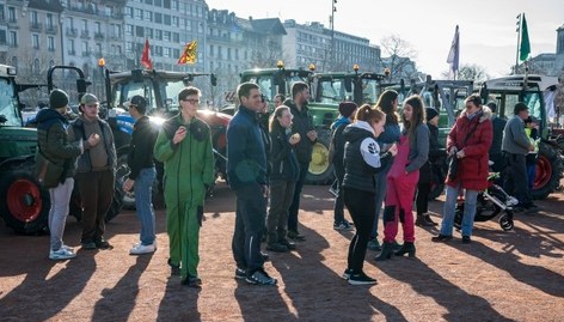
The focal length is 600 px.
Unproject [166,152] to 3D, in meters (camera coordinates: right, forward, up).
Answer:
(-1.19, 6.10, 0.09)

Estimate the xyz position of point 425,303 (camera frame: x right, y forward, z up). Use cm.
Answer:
(135, 586, -135)

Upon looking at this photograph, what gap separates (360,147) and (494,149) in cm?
574

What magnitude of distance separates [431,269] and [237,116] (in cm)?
294

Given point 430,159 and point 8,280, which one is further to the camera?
point 430,159

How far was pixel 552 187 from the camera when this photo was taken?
43.8ft

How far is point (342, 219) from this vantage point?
9.64 metres

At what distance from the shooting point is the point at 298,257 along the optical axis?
7619 mm

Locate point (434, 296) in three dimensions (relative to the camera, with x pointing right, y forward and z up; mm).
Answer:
(1488, 6118, -1339)

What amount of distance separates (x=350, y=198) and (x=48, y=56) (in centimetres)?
6784

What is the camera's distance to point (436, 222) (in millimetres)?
10515

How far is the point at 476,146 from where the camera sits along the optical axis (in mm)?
8316

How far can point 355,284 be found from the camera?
6407 millimetres

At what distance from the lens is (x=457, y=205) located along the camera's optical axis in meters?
9.64

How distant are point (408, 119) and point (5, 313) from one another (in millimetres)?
5401

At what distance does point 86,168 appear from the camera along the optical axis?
7.45m

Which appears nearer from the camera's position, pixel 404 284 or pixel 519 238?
pixel 404 284

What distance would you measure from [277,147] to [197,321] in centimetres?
303

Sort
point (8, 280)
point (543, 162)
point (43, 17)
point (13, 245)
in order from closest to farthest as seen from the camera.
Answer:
1. point (8, 280)
2. point (13, 245)
3. point (543, 162)
4. point (43, 17)

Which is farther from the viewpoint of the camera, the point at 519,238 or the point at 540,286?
the point at 519,238

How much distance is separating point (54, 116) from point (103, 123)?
66 cm

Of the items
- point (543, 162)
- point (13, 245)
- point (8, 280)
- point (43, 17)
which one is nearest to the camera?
point (8, 280)

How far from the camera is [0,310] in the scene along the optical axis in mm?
5221
